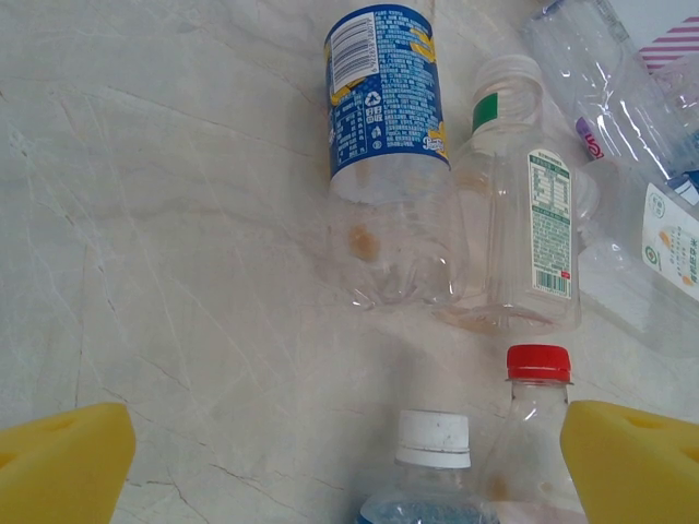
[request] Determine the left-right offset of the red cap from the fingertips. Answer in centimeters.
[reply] right 9.1 centimetres
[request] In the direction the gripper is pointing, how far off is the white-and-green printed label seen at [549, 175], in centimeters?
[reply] 14.7 centimetres
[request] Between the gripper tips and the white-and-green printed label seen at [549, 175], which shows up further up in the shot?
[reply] the white-and-green printed label seen at [549, 175]
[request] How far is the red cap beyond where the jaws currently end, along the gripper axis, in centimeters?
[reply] 9.9 centimetres
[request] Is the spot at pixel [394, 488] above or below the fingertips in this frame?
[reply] below
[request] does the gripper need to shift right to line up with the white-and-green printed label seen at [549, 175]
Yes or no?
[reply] yes
